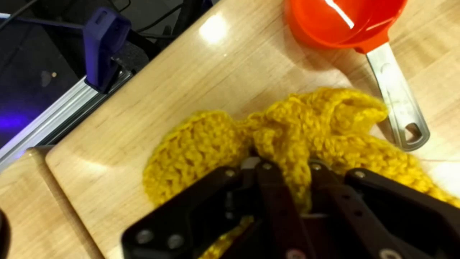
(1) Find the depth of the wooden tabletop seen at (x=118, y=150). Report lengths in centimeters.
Solution: 21.0 centimeters
(2) The length of the metal handle seen at (x=395, y=86) is what in centimeters?
Solution: 6.9 centimeters
(3) Which of the metal rail seen at (x=65, y=104) or the metal handle seen at (x=395, y=86) is the shorter distance from the camera?
Solution: the metal handle
(4) Please identify which of the purple clamp seen at (x=102, y=46) and the red measuring cup seen at (x=337, y=28) is nearest the camera.
Solution: the red measuring cup
